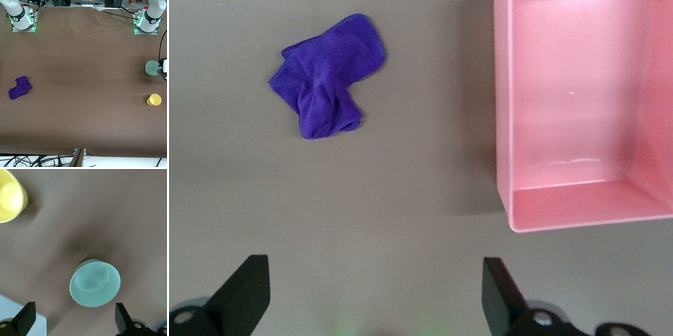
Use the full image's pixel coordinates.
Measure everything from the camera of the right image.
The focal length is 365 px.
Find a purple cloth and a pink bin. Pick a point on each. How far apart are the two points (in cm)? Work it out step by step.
Purple cloth: pixel (328, 75), depth: about 47.6 cm
Pink bin: pixel (505, 122), depth: about 47.3 cm
Offset in the image plane: about 24.0 cm
Depth offset = 47.6 - 47.3 = 0.3 cm
Straight-line distance = sqrt(offset in the image plane^2 + depth offset^2) = sqrt(24.0^2 + 0.3^2) = 24.0 cm
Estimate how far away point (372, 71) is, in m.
0.51
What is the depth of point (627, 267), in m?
0.64
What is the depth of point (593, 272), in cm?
63.8
